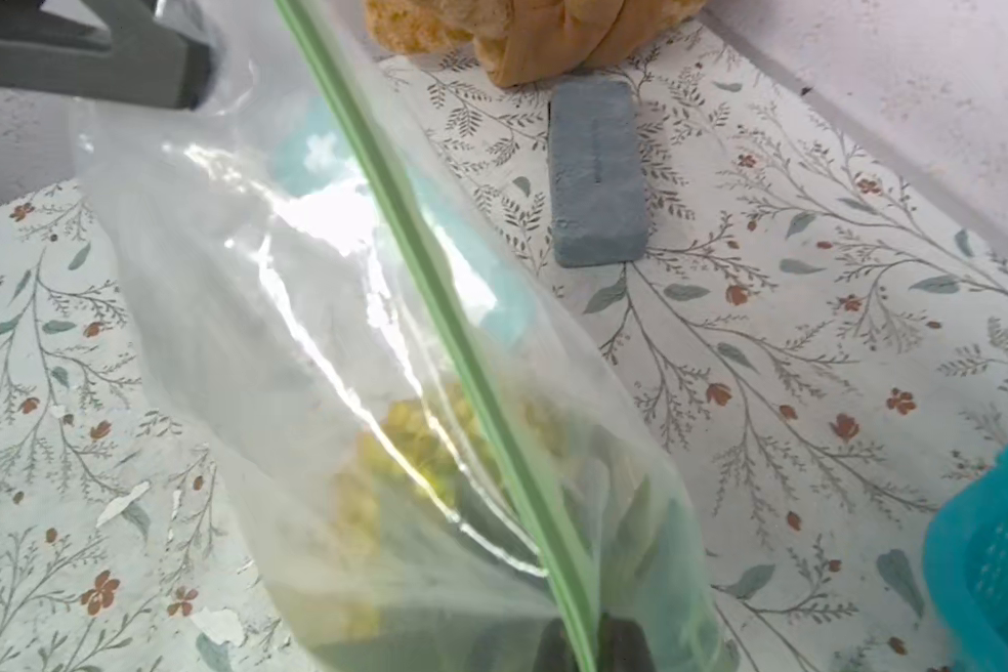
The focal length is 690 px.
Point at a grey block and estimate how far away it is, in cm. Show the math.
Pixel: (591, 116)
Opposite edges: (550, 173), (641, 168)
Size in the image = √((641 − 550)² + (173 − 168)²) = 91 px
Real size ≈ 6.6 cm
Depth = focal length × real size ÷ size in the image = 690 × 6.6 ÷ 91 = 50.0 cm
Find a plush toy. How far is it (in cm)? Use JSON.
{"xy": [550, 9], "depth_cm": 55.1}
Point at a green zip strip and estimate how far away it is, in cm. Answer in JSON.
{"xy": [571, 594], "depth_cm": 9.1}
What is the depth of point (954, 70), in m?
0.509
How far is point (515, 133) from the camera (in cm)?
58.4
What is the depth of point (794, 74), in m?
0.649
